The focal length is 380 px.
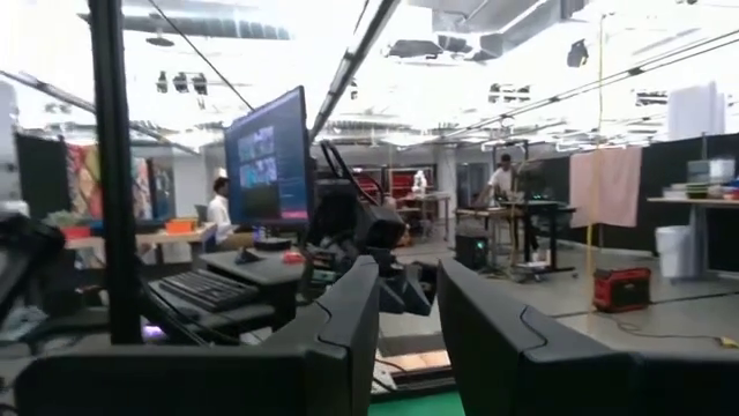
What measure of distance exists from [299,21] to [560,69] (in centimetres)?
293.1

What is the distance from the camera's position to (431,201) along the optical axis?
190.74 inches

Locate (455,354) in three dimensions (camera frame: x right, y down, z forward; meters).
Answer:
(0.020, 0.033, 0.087)

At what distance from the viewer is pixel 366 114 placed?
4.669 meters

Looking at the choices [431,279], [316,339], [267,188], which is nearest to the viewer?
[316,339]

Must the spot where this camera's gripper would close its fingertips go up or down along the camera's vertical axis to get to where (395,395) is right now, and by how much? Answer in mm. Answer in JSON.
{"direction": "down", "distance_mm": 307}

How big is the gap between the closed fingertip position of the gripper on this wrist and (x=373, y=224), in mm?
368

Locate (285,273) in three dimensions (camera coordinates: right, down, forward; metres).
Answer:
(-0.223, 0.168, 0.990)

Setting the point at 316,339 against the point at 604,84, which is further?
the point at 604,84

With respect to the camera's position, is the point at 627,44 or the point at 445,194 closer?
the point at 627,44

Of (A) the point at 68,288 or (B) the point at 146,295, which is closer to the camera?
(B) the point at 146,295

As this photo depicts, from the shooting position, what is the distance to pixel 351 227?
52.3 centimetres

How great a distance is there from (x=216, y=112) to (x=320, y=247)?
14.083 feet

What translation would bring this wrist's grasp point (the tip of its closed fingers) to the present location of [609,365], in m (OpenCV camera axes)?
(0.015, -0.002, -0.070)

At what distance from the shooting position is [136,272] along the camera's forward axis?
0.555 m

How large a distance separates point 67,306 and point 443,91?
416.1 centimetres

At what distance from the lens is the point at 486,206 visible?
465.2 cm

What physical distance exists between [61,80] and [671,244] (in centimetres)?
616.6

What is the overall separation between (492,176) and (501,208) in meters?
0.471

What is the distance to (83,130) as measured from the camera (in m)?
3.856

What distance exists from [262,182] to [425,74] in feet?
12.703

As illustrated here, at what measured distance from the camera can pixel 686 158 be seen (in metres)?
3.741

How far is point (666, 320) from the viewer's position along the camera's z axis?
280.6cm

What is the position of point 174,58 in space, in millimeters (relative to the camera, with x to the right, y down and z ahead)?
(-2008, -1554, 3824)

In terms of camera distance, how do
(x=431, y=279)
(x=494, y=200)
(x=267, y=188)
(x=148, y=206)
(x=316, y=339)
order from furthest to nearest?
1. (x=494, y=200)
2. (x=148, y=206)
3. (x=267, y=188)
4. (x=431, y=279)
5. (x=316, y=339)

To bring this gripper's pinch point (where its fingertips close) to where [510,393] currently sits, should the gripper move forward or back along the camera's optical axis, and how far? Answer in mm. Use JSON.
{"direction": "back", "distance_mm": 48}

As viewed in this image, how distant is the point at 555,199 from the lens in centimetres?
443.0
